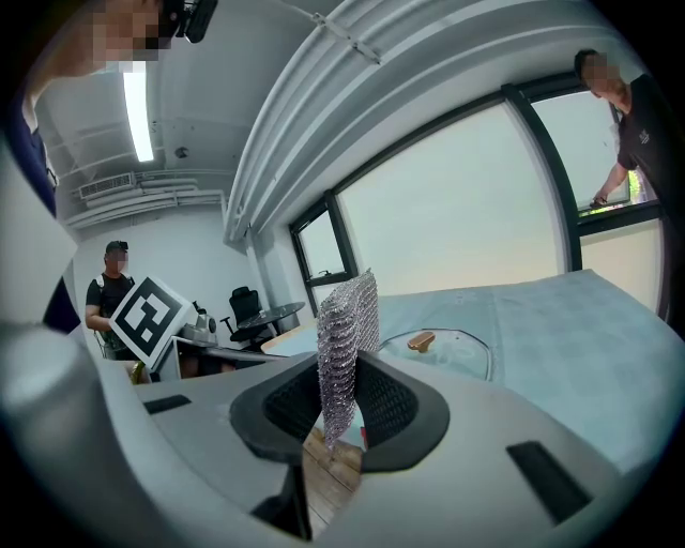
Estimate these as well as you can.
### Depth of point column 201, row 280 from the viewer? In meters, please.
2.30

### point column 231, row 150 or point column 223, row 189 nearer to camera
point column 231, row 150

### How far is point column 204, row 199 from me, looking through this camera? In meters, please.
2.30

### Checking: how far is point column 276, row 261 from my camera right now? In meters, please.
2.28

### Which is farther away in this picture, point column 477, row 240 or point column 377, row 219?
point column 377, row 219

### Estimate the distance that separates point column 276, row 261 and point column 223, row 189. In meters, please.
1.90

